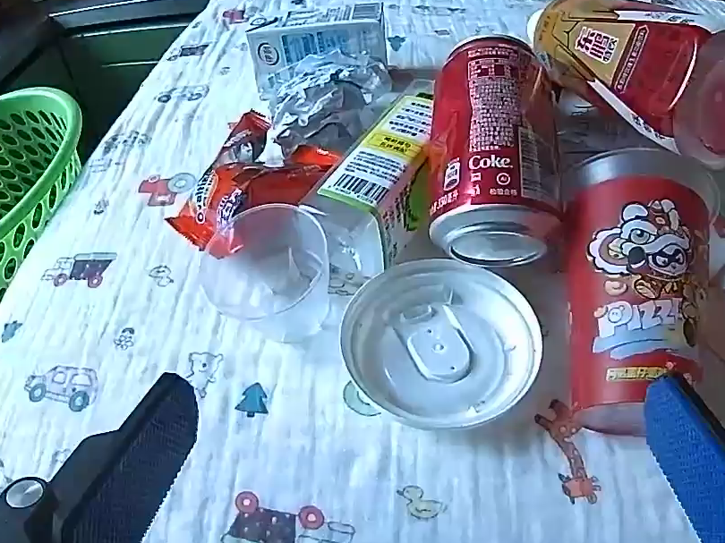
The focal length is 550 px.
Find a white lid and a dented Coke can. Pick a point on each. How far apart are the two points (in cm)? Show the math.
White lid: pixel (439, 339), depth ≈ 26.3 cm
Dented Coke can: pixel (494, 108), depth ≈ 25.2 cm
Gap across the image ≈ 11.3 cm
Depth gap = 26.3 - 25.2 = 1.1 cm
Straight-line distance = sqrt(gap across the image^2 + depth gap^2) = sqrt(11.3^2 + 1.1^2) = 11.4 cm
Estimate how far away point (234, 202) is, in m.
0.287
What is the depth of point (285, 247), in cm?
28.7
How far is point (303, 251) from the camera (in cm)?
28.6
